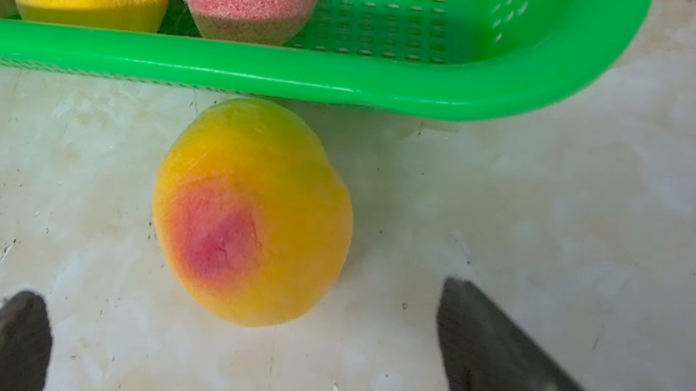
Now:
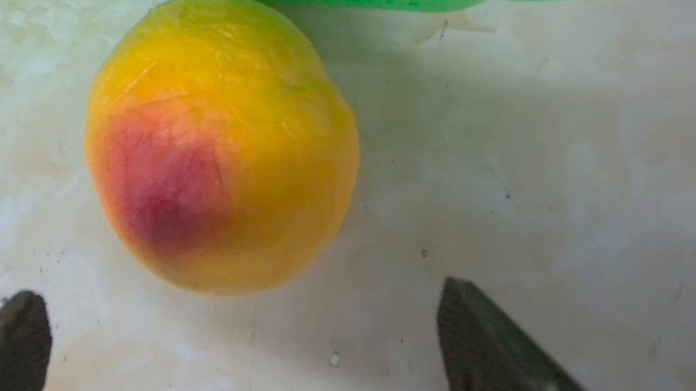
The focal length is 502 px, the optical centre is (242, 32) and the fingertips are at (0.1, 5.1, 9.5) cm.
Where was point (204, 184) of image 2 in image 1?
[244, 236]
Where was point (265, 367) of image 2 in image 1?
out of view
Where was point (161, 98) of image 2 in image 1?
[215, 175]
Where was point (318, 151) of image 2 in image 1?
[323, 217]
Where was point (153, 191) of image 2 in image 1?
[208, 241]
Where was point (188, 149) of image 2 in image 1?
[233, 211]
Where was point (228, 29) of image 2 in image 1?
[260, 127]
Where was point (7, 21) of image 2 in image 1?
[77, 108]
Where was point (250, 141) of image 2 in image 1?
[275, 208]
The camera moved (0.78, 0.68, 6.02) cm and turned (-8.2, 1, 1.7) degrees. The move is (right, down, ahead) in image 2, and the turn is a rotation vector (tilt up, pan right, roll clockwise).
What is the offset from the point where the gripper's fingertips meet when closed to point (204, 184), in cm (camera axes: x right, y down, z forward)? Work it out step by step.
Same point in image 1: (244, 236)
Lens distortion: small
With the camera's turn undone = (244, 236) rotated by (8.2, -1, -1.7) degrees = (240, 156)
Disparity in x = 240 − 204 = 36 px
Pixels from centre = 240 − 242 = -2 px
Depth = (focal length × move right − pixels from centre × move ahead) ÷ disparity = (502 × 0.78 − (-2) × 6.02) ÷ 36 = (391.56 − (-12.04)) ÷ 36 = 403.6 ÷ 36 = 11.2 cm
Right of the camera ≈ -0.8 cm
Down from the camera ≈ 3.2 cm
Offset = (right, down, depth) − fingertips = (-0.8, 3.2, 11.2) − (0.1, 5.1, 9.5) = (-0.9, -1.9, 1.7) cm
Between the fingers? no
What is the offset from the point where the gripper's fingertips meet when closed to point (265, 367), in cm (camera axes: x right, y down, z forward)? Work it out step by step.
Same point in image 1: out of view, so can't triangulate
Depth by eye ≈ 15.8 cm
Right of the camera ≈ 0.7 cm
Down from the camera ≈ 9.9 cm
Offset = (right, down, depth) − fingertips = (0.7, 9.9, 15.8) − (0.1, 5.1, 9.5) = (0.6, 4.8, 6.3) cm
Between the fingers? no
